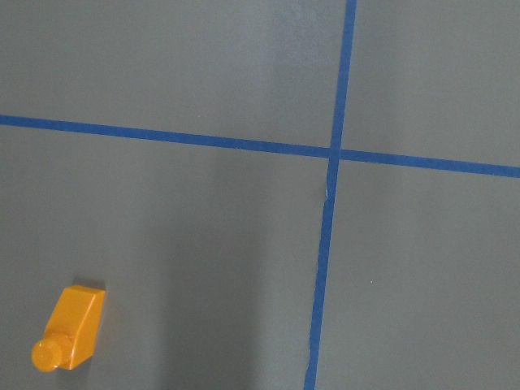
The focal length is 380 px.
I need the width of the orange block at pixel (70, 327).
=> About 4.8 centimeters
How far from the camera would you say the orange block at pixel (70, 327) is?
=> About 33.4 centimeters
